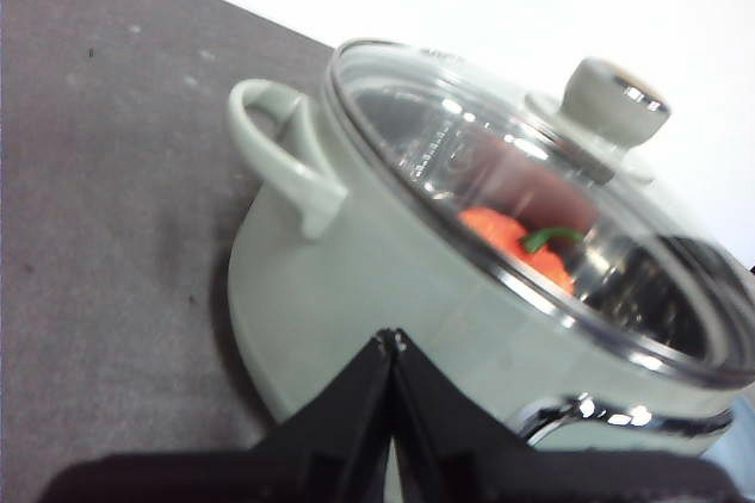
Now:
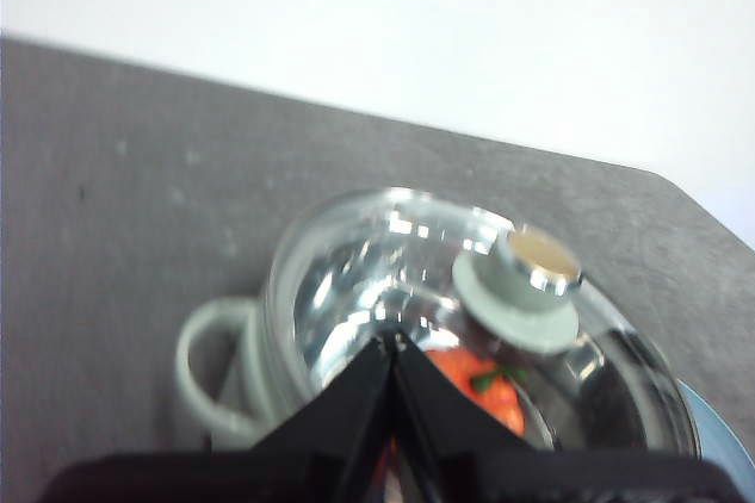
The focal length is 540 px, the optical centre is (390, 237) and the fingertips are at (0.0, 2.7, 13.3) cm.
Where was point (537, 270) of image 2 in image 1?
[633, 87]
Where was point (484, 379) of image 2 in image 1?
[535, 238]
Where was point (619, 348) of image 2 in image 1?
[668, 250]
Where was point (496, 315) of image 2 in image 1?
[581, 133]
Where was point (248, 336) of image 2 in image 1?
[303, 117]
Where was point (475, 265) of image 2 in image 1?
[551, 100]
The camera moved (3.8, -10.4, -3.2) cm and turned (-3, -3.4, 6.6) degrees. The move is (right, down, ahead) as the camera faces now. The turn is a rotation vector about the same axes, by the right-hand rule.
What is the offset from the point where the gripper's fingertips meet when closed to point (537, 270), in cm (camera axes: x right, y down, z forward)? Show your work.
Match in image 1: (633, 87)
Lens distortion: small
Corrected for the turn = (633, 87) rotated by (3, 3.4, -6.6) degrees = (656, 21)
Parallax in y = 21 - 270 = -249 px
Pixels from centre = 21 - 237 = -216 px
Depth = (focal length * move down - pixels from centre * move ahead) / parallax = (540 * (-10.4) - (-216) * (-3.2)) / (-249) = (-5616 - 691.2) / (-249) = -6307.2 / (-249) = 25.3 cm
Right of the camera = (x - centre x) * depth / focal length = (537 - 390) * 25.3 / 540 = 6.9 cm
Down from the camera = (y - centre y) * depth / focal length = (270 - 237) * 25.3 / 540 = 1.5 cm
From the fingertips = (right, down, depth) - fingertips = (6.9, 1.5, 25.3) - (0.0, 2.7, 13.3) = (6.9, -1.2, 12.0) cm
If I closed now, would that point be between the fingertips? no
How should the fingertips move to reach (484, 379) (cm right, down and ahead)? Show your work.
Match in image 1: (535, 238)
Lens distortion: small
Corrected for the turn = (535, 238) rotated by (3, 3.4, -6.6) degrees = (568, 191)
Parallax in y = 191 - 379 = -188 px
Pixels from centre = 191 - 237 = -46 px
Depth = (focal length * move down - pixels from centre * move ahead) / parallax = (540 * (-10.4) - (-46) * (-3.2)) / (-188) = (-5616 - 147.2) / (-188) = -5763.2 / (-188) = 30.7 cm
Right of the camera = (x - centre x) * depth / focal length = (484 - 390) * 30.7 / 540 = 5.3 cm
Down from the camera = (y - centre y) * depth / focal length = (379 - 237) * 30.7 / 540 = 8.1 cm
From the fingertips = (right, down, depth) - fingertips = (5.3, 8.1, 30.7) - (0.0, 2.7, 13.3) = (5.3, 5.4, 17.4) cm
If I closed now, would that point be between the fingertips? no
